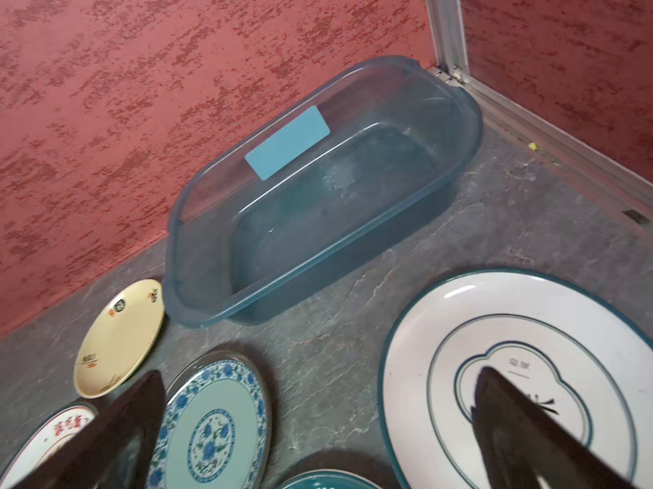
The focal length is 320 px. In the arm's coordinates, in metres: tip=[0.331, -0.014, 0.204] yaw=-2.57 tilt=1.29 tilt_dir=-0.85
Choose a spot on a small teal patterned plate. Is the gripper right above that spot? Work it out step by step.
Small teal patterned plate: at (209, 458)
Where the gripper would land: (438, 473)
Gap right in the picture ≈ -0.203 m
Gap up in the picture ≈ 0.025 m
Picture right, in the arm's axes = (cos(yaw), sin(yaw)) = (cos(-2.57), sin(-2.57)) = (-0.841, -0.541)
Picture up, in the arm's axes = (-sin(yaw), cos(yaw)) = (0.541, -0.841)
Move = gap right × picture right + gap up × picture up = -0.203 × (-0.841, -0.541) + 0.025 × (0.541, -0.841) = (0.184, 0.089) m
Target = tip + move = (0.331, -0.014) + (0.184, 0.089) = (0.515, 0.075) m
Length of the move = √(0.184² + 0.089²) = 0.204 m
Lined up (within 0.02 m)? 0.204 ≥ 0.02, so no
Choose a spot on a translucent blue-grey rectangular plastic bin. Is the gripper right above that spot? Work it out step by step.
Translucent blue-grey rectangular plastic bin: at (265, 239)
Where the gripper would land: (438, 473)
Gap right in the picture ≈ -0.163 m
Gap up in the picture ≈ 0.251 m
Picture right, in the arm's axes = (cos(yaw), sin(yaw)) = (cos(-2.57), sin(-2.57)) = (-0.841, -0.541)
Picture up, in the arm's axes = (-sin(yaw), cos(yaw)) = (0.541, -0.841)
Move = gap right × picture right + gap up × picture up = -0.163 × (-0.841, -0.541) + 0.251 × (0.541, -0.841) = (0.273, -0.123) m
Target = tip + move = (0.331, -0.014) + (0.273, -0.123) = (0.604, -0.137) m
Length of the move = √(0.273² + (-0.123)²) = 0.299 m
Lined up (within 0.02 m)? 0.299 ≥ 0.02, so no
